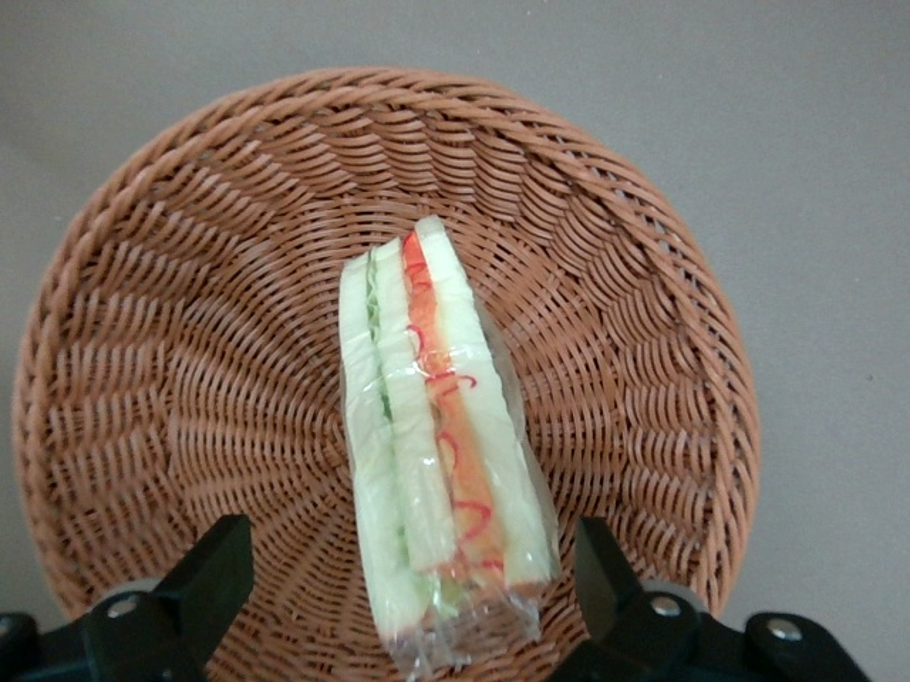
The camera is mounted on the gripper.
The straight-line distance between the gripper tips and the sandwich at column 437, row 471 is 1.1 in.
